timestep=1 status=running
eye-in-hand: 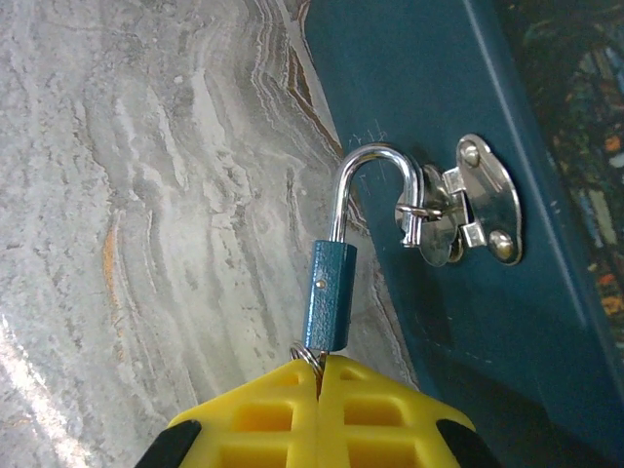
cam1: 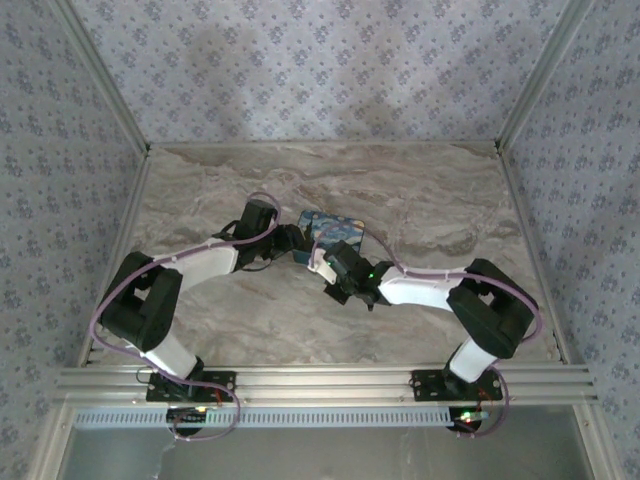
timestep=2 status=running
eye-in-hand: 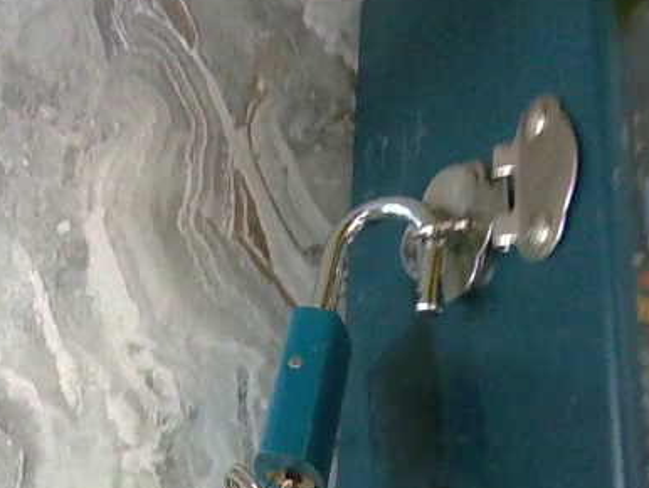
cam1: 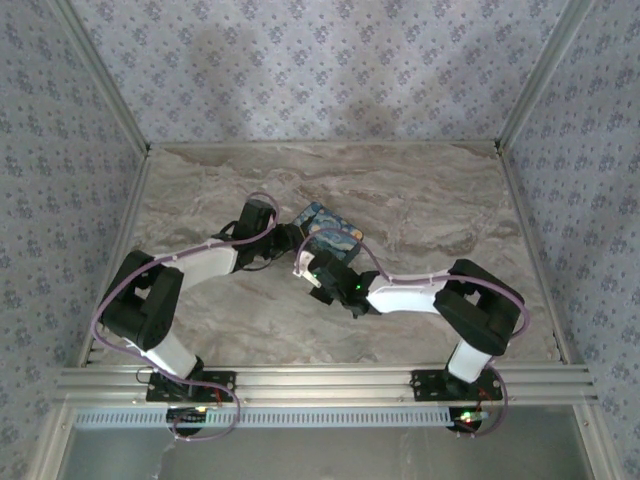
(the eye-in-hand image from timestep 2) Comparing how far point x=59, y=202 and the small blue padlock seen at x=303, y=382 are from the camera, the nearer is the small blue padlock seen at x=303, y=382.
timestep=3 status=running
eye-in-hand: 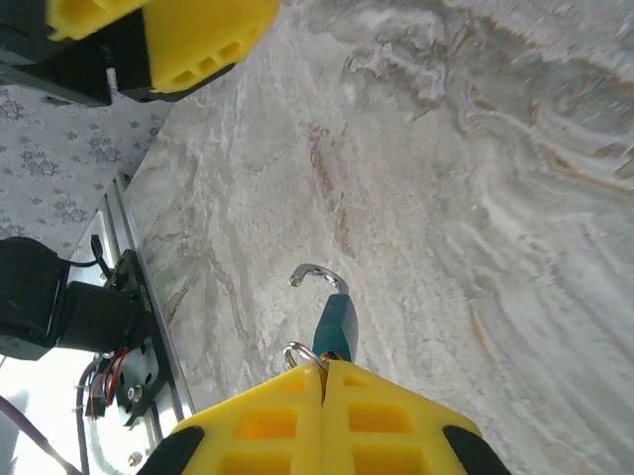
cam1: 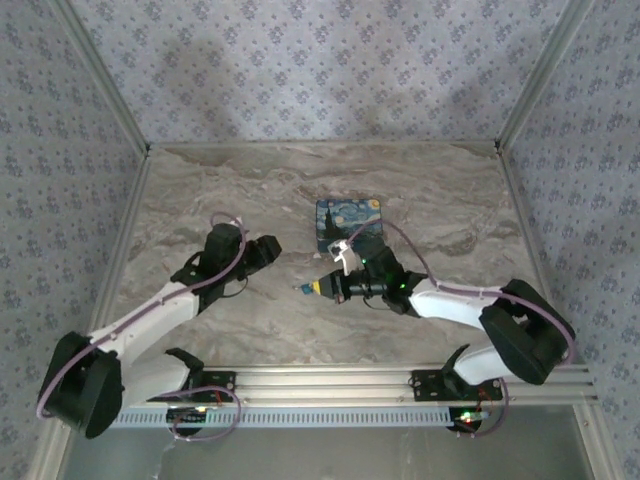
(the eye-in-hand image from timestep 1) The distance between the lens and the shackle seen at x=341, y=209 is 86 millimetres.
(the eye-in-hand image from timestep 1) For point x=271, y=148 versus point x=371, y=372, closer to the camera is point x=371, y=372.
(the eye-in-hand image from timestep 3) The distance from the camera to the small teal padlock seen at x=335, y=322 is 115 millimetres.
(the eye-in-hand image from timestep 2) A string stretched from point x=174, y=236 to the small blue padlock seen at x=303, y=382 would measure 53 millimetres.
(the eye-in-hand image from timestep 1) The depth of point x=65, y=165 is 110 millimetres.
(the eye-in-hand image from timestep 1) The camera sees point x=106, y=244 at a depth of 109 millimetres.
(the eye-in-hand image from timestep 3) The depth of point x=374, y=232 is 223 millimetres.
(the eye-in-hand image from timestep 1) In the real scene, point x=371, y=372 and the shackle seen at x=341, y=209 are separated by 36 millimetres, point to point.
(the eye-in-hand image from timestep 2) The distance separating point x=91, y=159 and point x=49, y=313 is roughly 33 millimetres.
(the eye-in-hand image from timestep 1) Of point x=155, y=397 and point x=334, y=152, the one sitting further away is point x=334, y=152.
